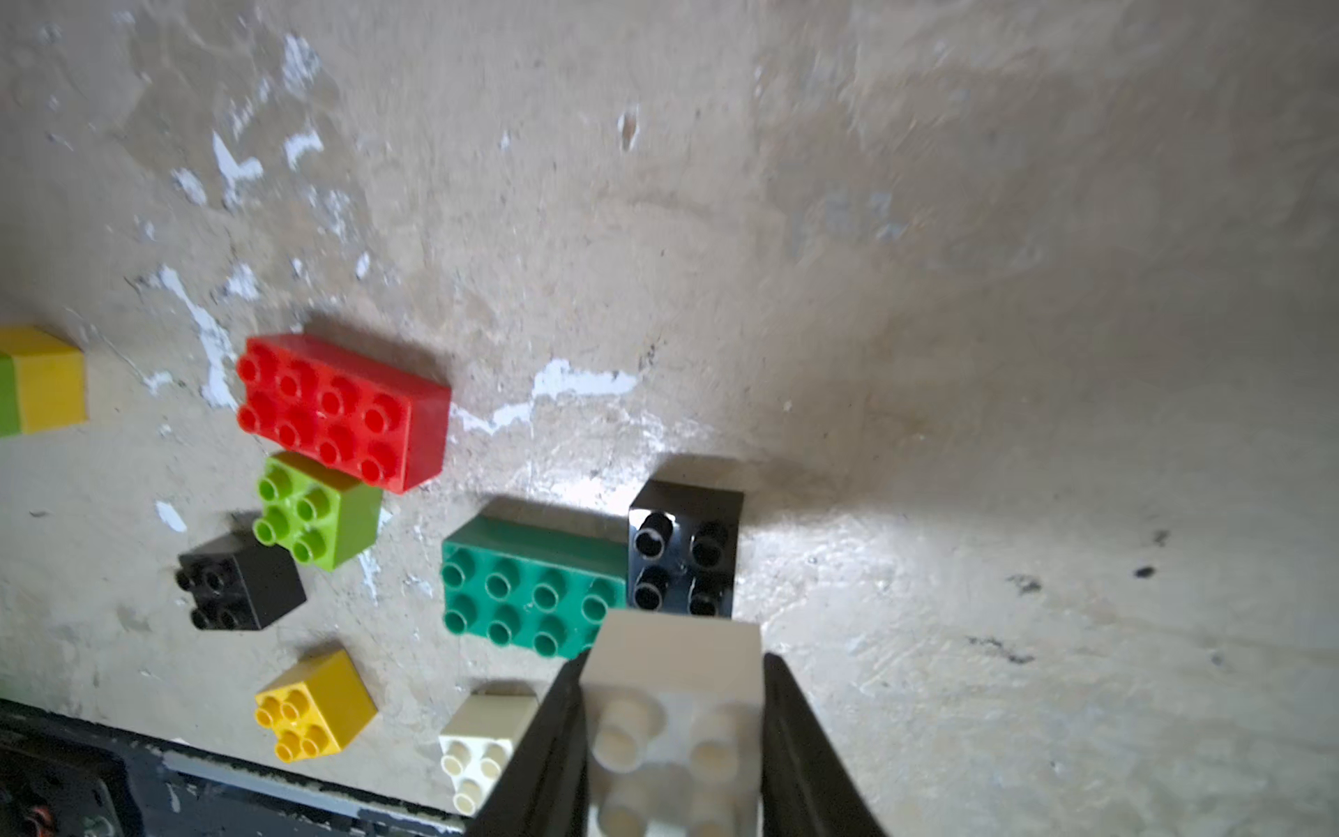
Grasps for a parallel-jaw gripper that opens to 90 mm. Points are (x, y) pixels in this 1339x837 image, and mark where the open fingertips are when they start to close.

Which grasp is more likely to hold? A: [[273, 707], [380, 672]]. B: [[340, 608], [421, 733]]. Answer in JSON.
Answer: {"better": "A", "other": "misses"}

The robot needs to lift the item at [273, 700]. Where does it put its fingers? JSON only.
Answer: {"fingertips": [[291, 635], [368, 753]]}

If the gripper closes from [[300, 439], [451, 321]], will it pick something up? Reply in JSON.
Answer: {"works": false, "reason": "blocked"}

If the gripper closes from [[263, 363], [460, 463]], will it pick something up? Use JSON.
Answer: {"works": true}

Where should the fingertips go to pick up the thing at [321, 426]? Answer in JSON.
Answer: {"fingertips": [[275, 303], [453, 490]]}

